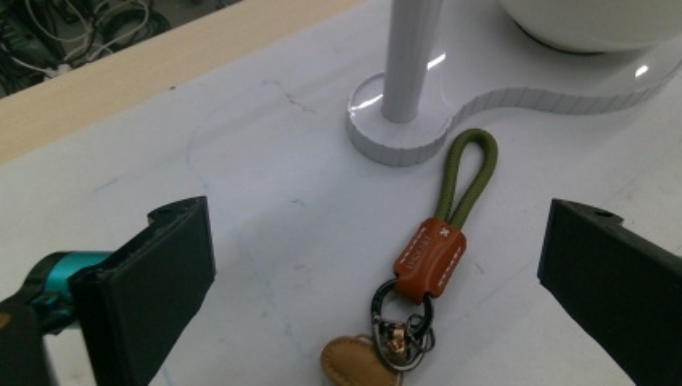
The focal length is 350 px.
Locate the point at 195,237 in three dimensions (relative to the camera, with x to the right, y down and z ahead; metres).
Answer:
(-0.034, 0.010, 0.082)

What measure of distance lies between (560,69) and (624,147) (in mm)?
58

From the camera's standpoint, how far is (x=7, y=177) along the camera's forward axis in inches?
7.72

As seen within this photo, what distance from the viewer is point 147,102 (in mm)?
219

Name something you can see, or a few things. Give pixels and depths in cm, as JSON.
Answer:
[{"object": "keychain", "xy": [435, 261], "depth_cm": 15.7}, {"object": "white stand", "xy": [399, 121], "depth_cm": 19.1}]

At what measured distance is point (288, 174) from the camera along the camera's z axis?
194 millimetres

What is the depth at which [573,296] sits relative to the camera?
84 mm

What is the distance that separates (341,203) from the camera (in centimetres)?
18.6

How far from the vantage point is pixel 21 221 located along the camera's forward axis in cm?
18.4

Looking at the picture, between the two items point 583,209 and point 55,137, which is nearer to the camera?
point 583,209

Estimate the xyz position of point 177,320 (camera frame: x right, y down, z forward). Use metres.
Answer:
(-0.035, 0.027, 0.075)

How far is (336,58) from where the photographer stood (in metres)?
0.234

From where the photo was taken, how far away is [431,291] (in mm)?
152

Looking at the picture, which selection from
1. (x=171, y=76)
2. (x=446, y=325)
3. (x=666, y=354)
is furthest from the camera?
(x=171, y=76)

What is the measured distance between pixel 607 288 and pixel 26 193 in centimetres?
26.0

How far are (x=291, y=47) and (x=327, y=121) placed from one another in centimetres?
6.9

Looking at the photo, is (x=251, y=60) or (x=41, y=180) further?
(x=251, y=60)

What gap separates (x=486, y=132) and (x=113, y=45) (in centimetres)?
134.3
